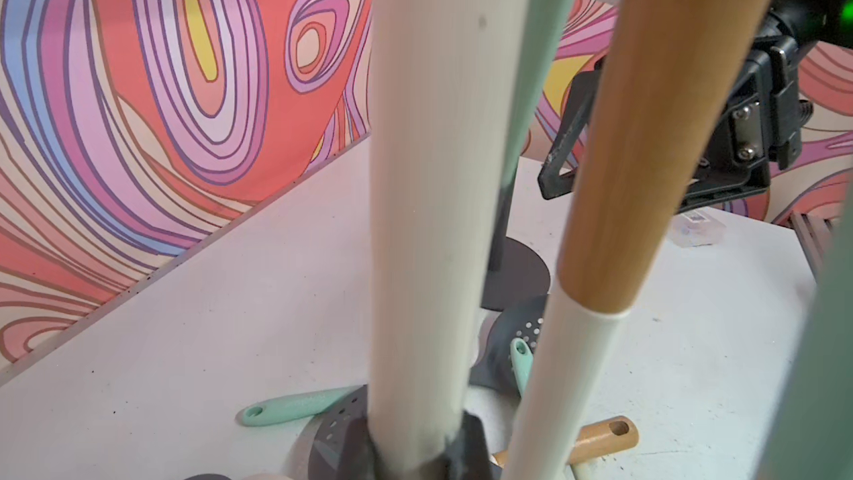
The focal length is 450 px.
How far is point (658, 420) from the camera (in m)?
0.402
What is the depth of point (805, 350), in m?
0.062
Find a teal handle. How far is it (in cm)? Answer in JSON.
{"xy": [288, 408], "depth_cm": 38.6}
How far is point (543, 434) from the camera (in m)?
0.115
